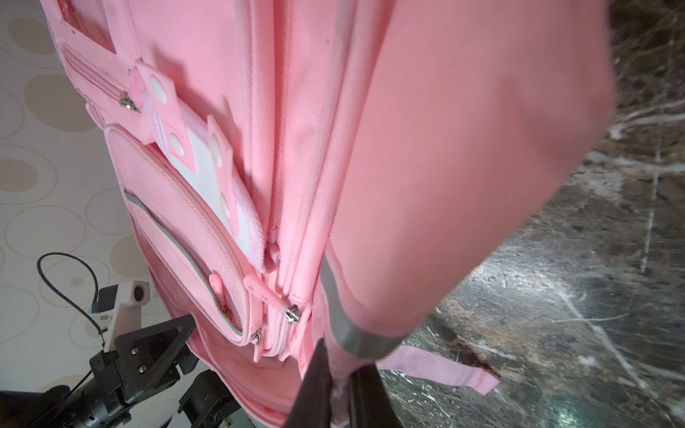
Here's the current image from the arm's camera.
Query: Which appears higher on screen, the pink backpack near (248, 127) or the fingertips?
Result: In the 2D image, the pink backpack near (248, 127) appears higher than the fingertips.
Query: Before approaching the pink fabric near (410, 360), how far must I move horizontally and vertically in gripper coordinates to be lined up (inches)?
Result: The alignment correction needed for the pink fabric near (410, 360) in the end effector's frame is 3 in right and 6 in down.
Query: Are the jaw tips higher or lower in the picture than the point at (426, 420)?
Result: In the picture, the jaw tips appear higher than the point at (426, 420).
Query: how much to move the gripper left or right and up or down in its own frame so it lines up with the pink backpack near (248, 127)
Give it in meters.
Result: It's 0.03 m left and 0.08 m up in the gripper's frame.
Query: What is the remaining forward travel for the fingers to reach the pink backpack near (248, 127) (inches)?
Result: Around 1 in to go.
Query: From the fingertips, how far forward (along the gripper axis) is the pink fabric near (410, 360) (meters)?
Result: The pink fabric near (410, 360): 0.09 m.
